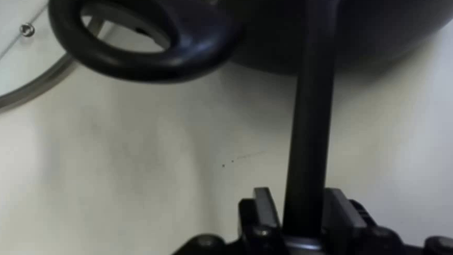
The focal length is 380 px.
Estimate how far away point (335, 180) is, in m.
0.24
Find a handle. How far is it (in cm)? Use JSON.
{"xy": [160, 8], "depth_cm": 16.0}
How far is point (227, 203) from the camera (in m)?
0.24
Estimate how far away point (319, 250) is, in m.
0.15
